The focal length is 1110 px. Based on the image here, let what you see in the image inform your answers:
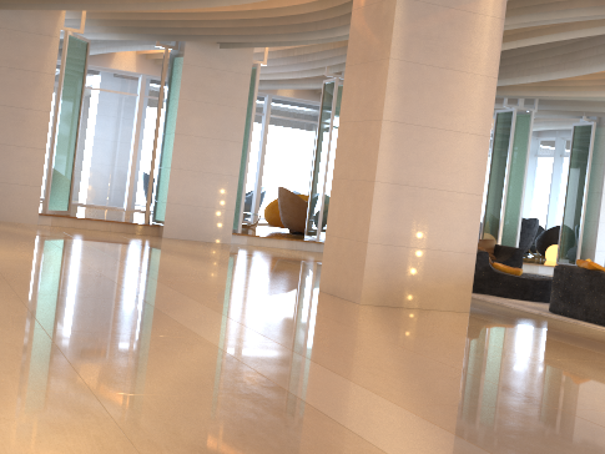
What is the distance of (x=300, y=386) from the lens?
19.5ft

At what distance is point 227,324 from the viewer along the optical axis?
831cm

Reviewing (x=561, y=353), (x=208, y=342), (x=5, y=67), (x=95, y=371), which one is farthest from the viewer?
(x=5, y=67)

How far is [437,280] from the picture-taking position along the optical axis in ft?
37.5

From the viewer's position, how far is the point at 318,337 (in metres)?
8.13

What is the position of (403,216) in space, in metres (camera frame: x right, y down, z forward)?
(1.03, -0.11, 11.26)

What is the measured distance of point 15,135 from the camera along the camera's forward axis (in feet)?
64.4

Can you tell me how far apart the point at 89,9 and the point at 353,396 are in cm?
1323

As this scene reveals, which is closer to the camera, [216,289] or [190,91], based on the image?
[216,289]

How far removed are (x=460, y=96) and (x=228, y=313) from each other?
3.81 metres

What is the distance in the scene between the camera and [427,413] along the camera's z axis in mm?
5496

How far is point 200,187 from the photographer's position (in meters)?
20.4

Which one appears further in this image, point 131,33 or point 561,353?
point 131,33

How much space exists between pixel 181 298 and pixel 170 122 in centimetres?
1114

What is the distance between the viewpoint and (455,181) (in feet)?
37.5

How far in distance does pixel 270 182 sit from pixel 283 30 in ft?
36.5

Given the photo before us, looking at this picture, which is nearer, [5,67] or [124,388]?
[124,388]

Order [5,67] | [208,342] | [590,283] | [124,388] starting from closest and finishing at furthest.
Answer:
1. [124,388]
2. [208,342]
3. [590,283]
4. [5,67]

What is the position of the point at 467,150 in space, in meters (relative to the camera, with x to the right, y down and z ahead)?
(1.72, -0.80, 11.45)

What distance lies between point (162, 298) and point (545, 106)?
603 inches

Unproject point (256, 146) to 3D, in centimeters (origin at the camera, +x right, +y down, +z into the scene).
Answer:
(-115, -206, 2865)

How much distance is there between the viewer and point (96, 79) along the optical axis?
2732cm

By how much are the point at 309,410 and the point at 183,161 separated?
1530 centimetres
